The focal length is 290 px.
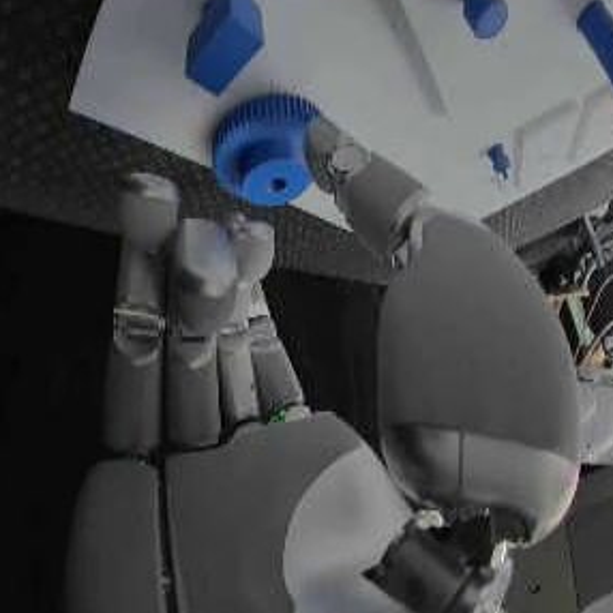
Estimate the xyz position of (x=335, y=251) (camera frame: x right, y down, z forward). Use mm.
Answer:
(33, -49, 319)

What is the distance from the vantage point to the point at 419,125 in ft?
0.469

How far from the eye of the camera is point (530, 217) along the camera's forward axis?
387mm

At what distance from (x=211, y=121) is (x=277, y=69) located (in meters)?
0.037

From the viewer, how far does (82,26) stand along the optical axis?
6.2cm

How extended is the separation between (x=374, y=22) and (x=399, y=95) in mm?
42

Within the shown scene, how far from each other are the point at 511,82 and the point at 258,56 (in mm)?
122

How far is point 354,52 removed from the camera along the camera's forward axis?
3.74 inches

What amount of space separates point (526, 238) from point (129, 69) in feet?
2.351

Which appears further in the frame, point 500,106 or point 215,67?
point 500,106

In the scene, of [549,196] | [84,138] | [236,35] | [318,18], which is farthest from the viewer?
[549,196]

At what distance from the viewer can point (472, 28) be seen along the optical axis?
6.2cm

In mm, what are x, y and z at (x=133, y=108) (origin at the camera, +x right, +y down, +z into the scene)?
(-74, -64, 96)

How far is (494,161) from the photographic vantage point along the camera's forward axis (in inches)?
6.95

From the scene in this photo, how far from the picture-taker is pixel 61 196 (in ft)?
0.429

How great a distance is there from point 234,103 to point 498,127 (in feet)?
0.559

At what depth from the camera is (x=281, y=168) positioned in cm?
12.1

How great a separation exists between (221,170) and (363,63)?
0.075 meters

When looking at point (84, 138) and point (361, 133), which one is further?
point (361, 133)

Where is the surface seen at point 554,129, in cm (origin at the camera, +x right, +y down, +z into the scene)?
(18.6, -9.7, 14.9)

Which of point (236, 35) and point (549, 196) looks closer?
point (236, 35)

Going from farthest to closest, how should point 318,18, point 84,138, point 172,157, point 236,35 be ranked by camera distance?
point 172,157 → point 84,138 → point 318,18 → point 236,35

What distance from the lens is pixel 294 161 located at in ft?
0.389
